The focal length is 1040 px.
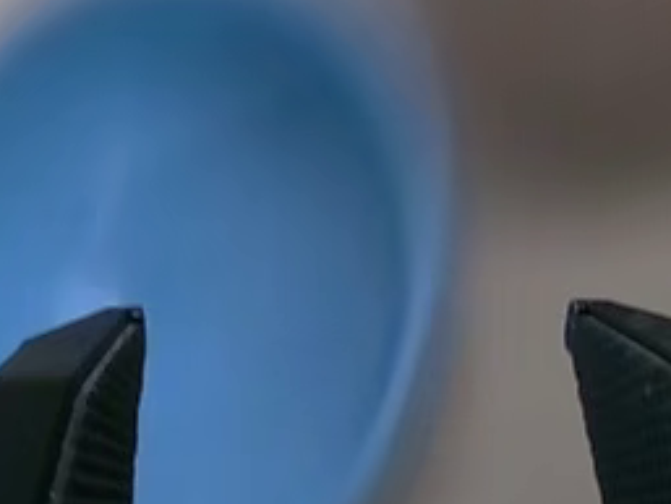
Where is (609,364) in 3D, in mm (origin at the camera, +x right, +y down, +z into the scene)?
(25, 10, 96)

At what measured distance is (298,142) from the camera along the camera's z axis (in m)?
0.223

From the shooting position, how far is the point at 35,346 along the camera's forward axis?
0.088 m

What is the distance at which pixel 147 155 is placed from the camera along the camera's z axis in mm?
248

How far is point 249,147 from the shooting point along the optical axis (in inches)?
9.13

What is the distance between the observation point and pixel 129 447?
0.090m

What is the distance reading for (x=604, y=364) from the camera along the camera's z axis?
98 mm

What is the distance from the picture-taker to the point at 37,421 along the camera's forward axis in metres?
0.072

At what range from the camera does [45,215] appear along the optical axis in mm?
252
